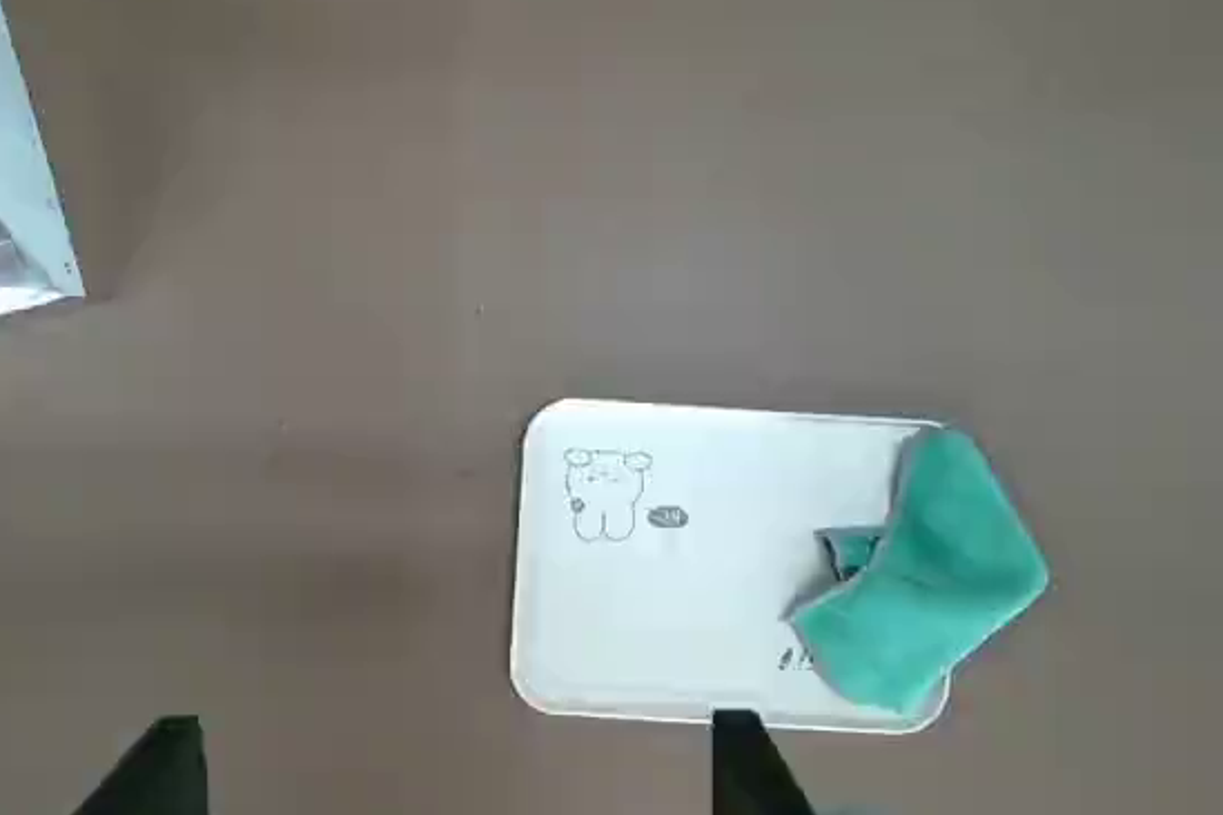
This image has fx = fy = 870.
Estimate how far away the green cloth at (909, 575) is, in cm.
58.1
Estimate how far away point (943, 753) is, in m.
0.609
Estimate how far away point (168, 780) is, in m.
0.122
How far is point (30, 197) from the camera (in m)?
0.544
